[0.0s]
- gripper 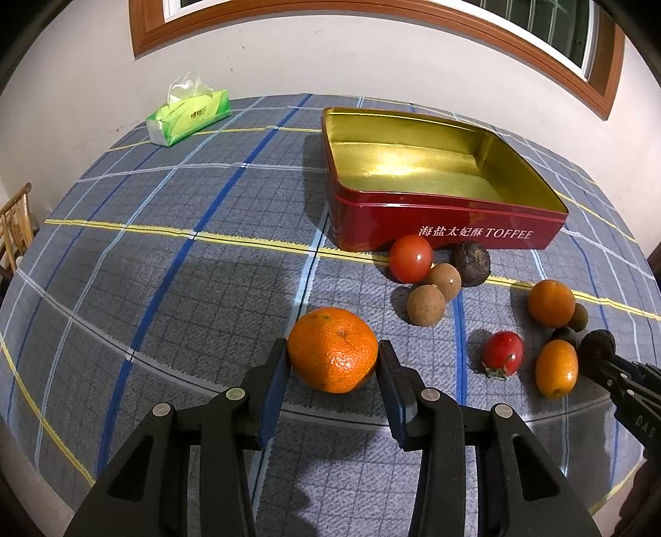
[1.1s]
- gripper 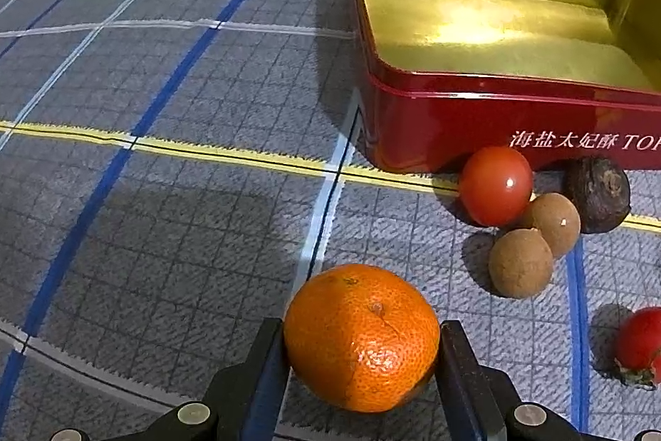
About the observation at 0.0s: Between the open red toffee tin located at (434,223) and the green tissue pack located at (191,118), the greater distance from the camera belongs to the green tissue pack.
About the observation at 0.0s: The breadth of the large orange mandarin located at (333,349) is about 1.6 inches.
